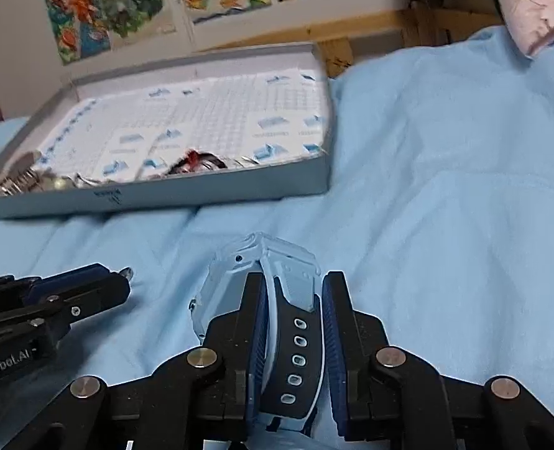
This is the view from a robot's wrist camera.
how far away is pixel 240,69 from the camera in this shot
~0.441 meters
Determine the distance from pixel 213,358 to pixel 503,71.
~0.316 meters
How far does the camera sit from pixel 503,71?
~0.263 meters
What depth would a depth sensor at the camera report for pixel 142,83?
~0.457 meters
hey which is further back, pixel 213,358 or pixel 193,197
pixel 193,197
